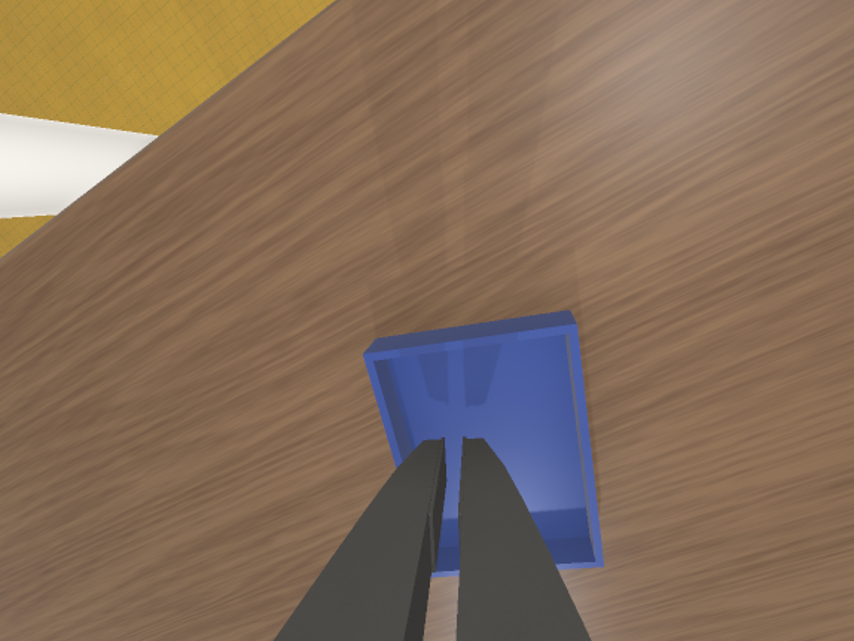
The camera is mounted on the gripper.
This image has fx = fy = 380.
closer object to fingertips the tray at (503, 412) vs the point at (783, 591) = tray
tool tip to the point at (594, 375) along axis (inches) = 0.3
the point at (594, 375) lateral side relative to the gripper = right
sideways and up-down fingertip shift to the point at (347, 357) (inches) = left 1.7, up 1.3
